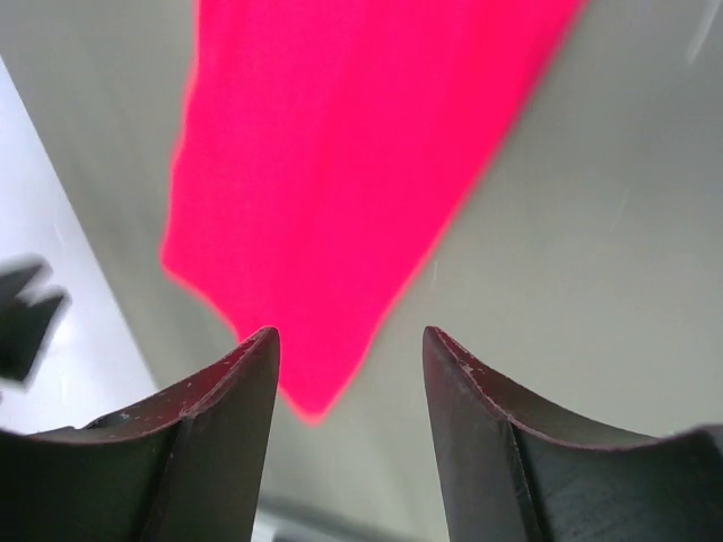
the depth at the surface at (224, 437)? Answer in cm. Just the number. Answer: 8.7
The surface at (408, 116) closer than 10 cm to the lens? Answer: No.
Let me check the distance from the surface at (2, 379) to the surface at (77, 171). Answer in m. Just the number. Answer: 0.246
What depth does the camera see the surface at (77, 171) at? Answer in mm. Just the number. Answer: 478
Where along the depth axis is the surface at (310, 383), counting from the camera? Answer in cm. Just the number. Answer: 36.5
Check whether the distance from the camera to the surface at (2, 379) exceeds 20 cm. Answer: Yes.
